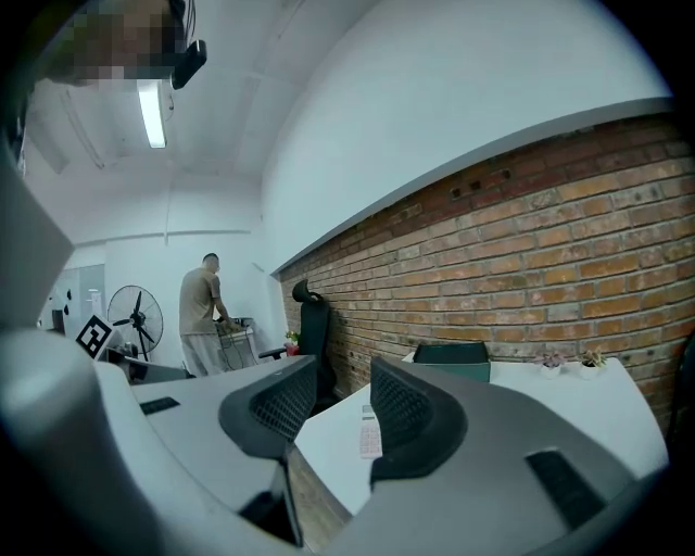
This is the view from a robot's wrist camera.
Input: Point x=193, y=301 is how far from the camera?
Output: 118.0 cm
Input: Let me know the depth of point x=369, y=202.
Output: 68.9 cm
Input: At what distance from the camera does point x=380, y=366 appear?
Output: 9.3 cm
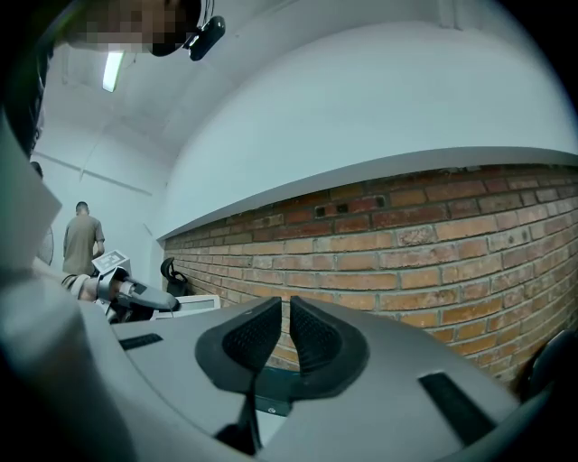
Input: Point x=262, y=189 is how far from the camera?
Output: 44.5 cm
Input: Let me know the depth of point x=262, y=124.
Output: 51.6 cm
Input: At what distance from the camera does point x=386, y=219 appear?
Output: 35.2 cm
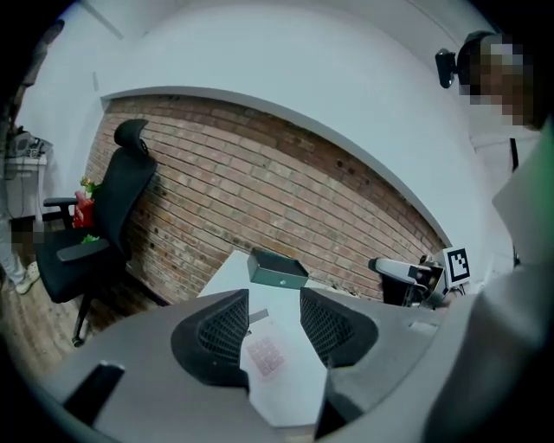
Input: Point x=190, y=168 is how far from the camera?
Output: 61.9 cm
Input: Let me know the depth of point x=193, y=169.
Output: 62.0 cm
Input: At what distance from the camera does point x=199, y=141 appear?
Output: 59.9 cm
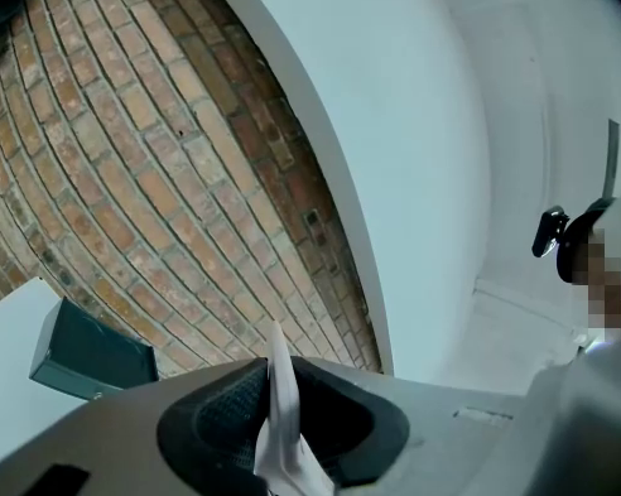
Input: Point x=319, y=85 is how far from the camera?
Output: 32.1 cm
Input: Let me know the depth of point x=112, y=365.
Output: 20.3 cm
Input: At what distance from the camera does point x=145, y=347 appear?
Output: 32.3 cm
